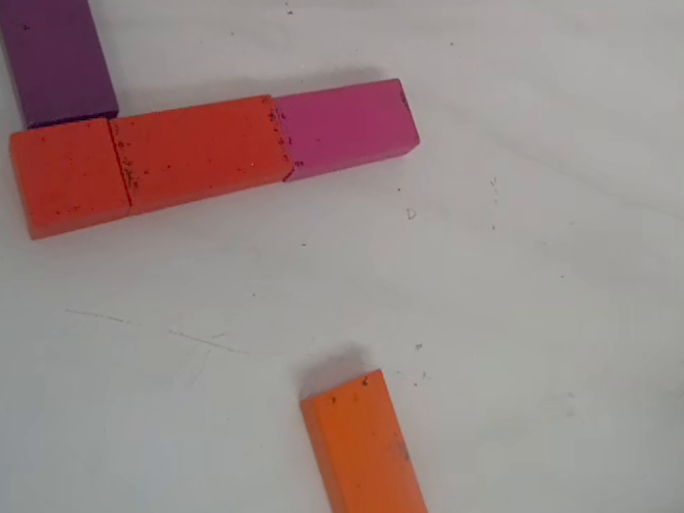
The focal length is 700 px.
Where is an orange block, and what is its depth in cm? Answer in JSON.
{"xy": [350, 418], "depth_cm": 24.2}
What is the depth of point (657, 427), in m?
0.328
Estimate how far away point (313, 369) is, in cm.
25.7
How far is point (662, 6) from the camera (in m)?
0.429
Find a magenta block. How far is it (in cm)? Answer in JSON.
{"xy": [343, 124], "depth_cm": 27.6}
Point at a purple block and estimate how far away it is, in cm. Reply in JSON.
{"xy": [47, 25], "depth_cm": 23.4}
